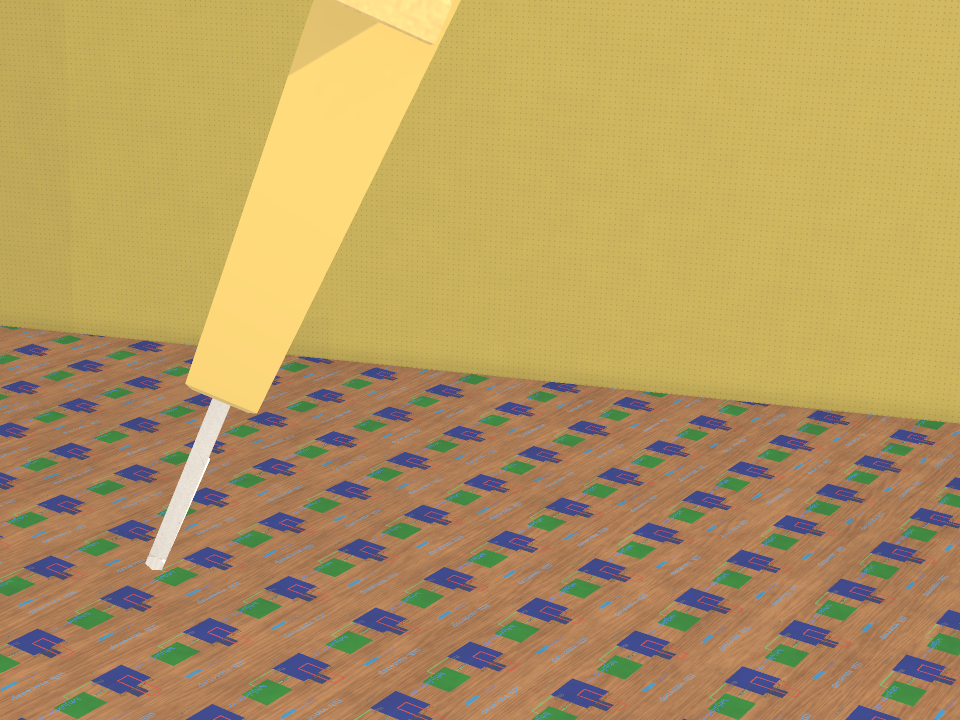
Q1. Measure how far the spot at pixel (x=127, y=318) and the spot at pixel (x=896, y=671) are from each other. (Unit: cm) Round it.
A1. around 217 cm

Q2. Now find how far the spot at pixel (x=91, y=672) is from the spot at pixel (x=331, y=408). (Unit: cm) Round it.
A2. around 118 cm

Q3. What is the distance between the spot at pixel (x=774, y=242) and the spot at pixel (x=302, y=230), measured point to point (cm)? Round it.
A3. around 331 cm

